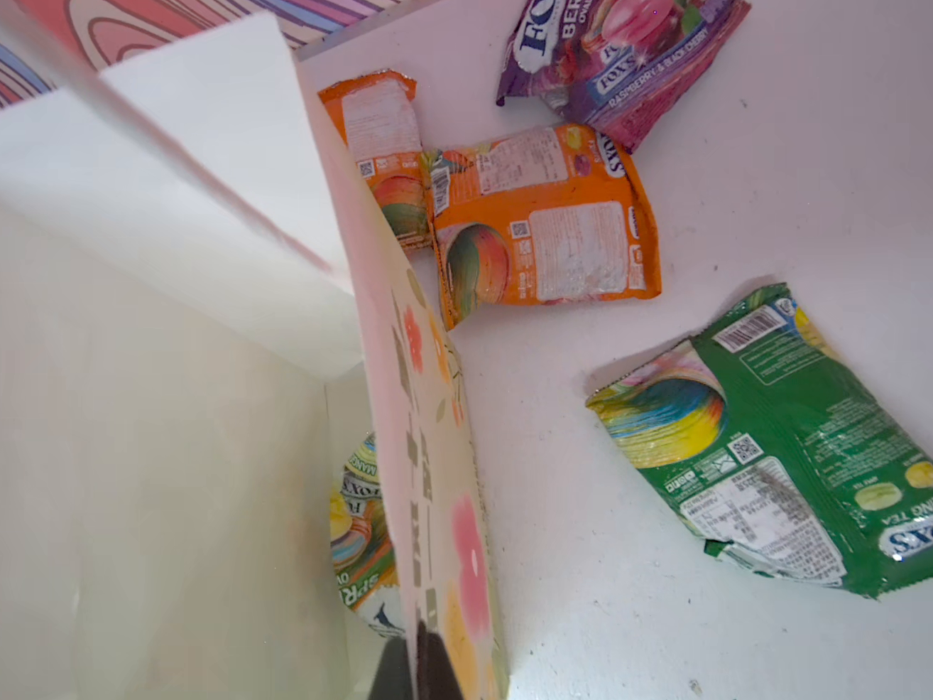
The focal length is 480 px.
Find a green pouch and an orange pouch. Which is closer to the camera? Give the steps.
Green pouch: pixel (753, 430), depth ≈ 26.0 cm
Orange pouch: pixel (544, 225), depth ≈ 31.7 cm
Comparison: 26.0 < 31.7
Closer to the camera: green pouch
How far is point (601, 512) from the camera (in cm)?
30.9
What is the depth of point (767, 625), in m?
0.272
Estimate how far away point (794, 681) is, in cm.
26.3
